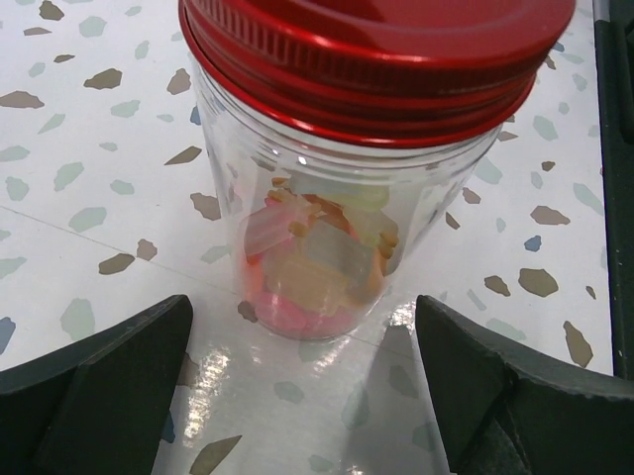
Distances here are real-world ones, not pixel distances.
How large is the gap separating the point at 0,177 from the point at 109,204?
0.164 ft

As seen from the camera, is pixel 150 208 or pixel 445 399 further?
pixel 150 208

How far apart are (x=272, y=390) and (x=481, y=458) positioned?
79 millimetres

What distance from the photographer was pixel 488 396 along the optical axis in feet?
0.275

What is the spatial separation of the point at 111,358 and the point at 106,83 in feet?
0.578

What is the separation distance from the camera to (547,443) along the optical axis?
6.3 cm

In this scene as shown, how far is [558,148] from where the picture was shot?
0.223 metres

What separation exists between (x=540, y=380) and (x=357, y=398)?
0.084 m

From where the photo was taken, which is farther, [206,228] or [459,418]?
[206,228]

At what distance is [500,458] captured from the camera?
0.255 ft

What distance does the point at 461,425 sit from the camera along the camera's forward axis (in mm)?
97

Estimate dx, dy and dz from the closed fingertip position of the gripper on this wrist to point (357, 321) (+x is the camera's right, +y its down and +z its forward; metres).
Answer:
(0.021, 0.007, 0.004)

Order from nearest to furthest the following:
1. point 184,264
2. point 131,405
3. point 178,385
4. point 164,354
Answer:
point 131,405 → point 164,354 → point 178,385 → point 184,264

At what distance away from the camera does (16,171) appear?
0.566 ft

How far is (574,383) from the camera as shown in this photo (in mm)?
74

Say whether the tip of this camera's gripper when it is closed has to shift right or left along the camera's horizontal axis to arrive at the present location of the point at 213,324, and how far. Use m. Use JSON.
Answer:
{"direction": "left", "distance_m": 0.035}

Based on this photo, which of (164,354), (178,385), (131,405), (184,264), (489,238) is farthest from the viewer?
(489,238)

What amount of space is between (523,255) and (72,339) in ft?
0.644

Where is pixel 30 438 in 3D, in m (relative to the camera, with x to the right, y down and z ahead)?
(-0.047, 0.032, 0.062)

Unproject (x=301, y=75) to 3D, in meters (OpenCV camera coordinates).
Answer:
(-0.003, -0.023, 0.053)

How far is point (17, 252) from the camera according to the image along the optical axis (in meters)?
0.155

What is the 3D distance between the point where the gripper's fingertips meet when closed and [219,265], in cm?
4.1

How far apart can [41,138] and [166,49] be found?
86 mm

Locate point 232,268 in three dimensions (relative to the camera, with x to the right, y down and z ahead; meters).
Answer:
(-0.038, 0.012, 0.163)

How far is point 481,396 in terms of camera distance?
0.087 metres

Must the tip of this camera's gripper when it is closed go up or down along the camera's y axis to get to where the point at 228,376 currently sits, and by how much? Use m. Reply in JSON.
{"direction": "down", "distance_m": 0.026}

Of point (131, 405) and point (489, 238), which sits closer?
point (131, 405)
